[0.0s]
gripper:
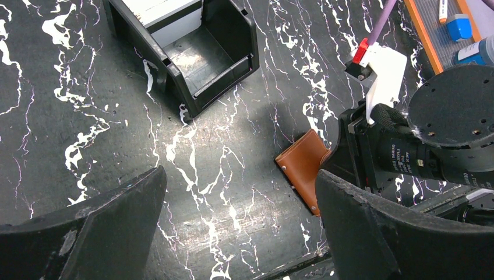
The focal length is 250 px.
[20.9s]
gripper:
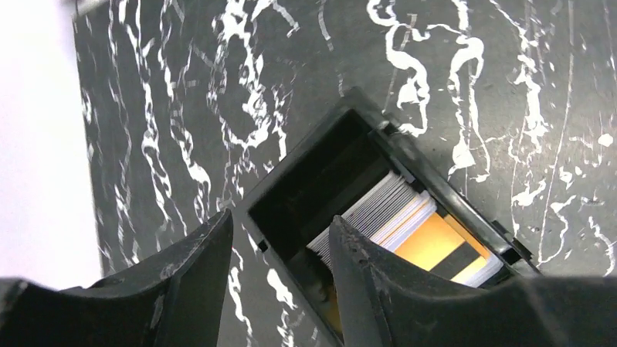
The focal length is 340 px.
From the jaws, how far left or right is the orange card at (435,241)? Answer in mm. right: 91
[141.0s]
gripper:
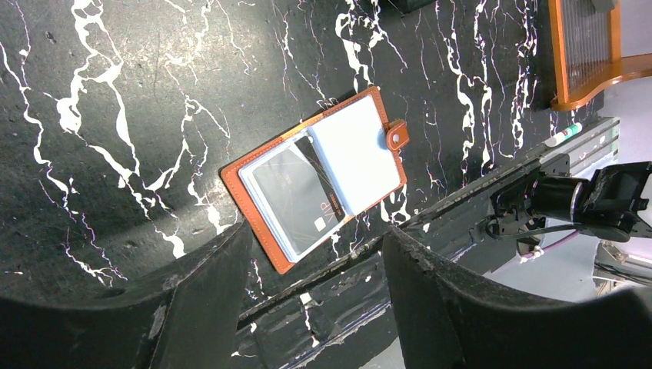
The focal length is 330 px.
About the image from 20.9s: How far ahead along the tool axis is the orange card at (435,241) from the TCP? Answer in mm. 14
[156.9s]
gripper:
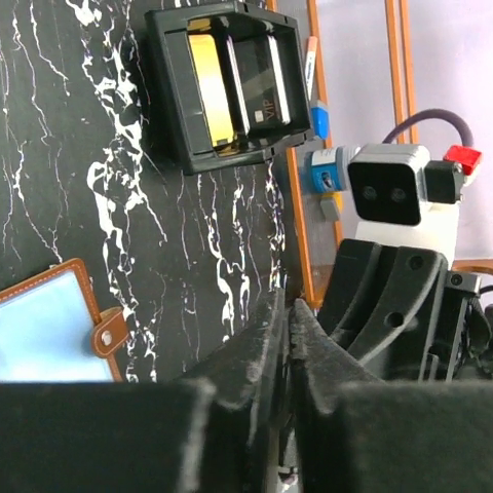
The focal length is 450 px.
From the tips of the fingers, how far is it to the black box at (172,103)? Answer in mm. 243
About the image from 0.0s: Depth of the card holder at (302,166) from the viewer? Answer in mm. 355
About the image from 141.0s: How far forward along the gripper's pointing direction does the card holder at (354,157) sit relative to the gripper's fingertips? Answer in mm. 129
